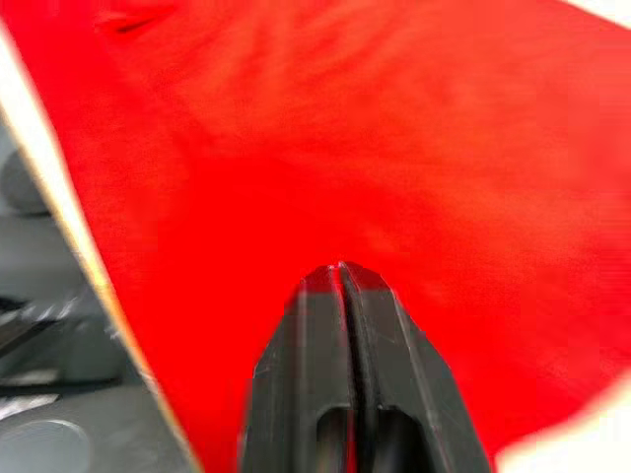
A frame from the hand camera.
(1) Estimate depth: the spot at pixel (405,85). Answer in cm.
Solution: 19.0 cm
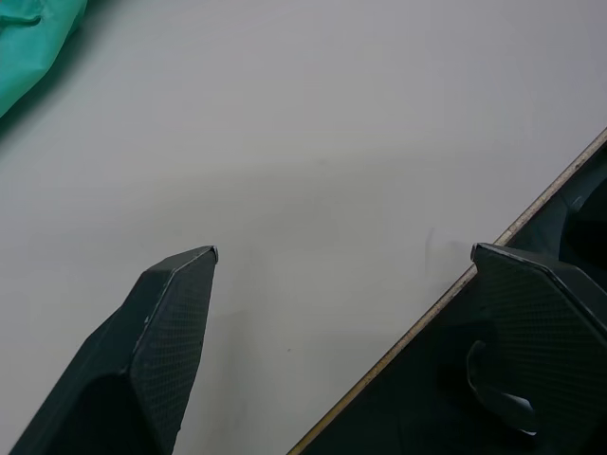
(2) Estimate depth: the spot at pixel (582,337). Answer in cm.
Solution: 6.1 cm
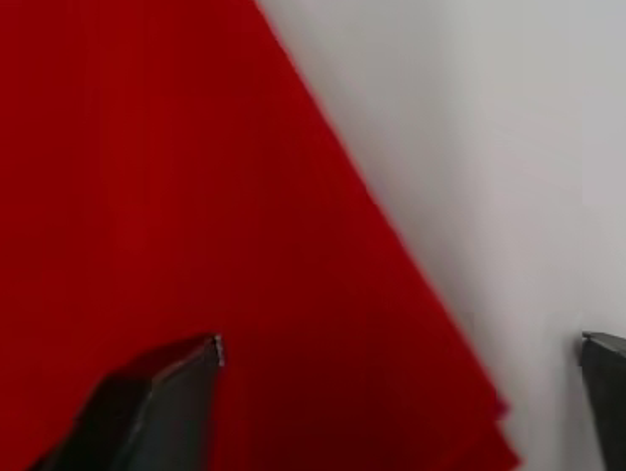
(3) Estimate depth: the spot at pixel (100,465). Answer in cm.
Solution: 6.3 cm
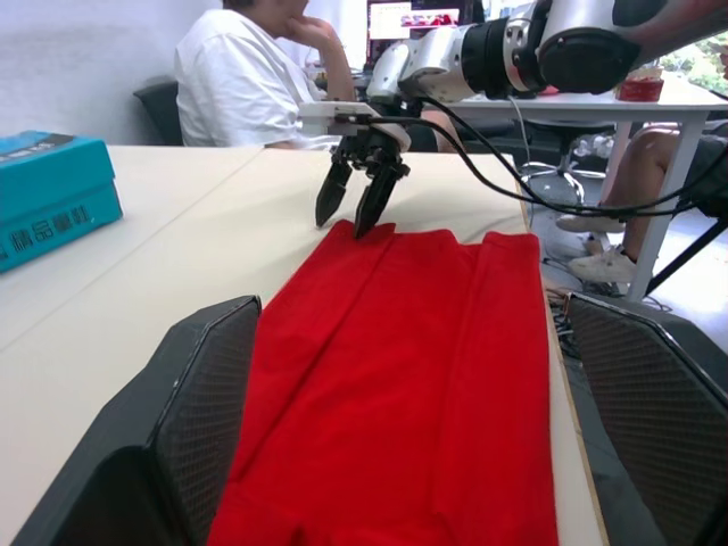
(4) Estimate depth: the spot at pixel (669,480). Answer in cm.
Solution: 6.8 cm
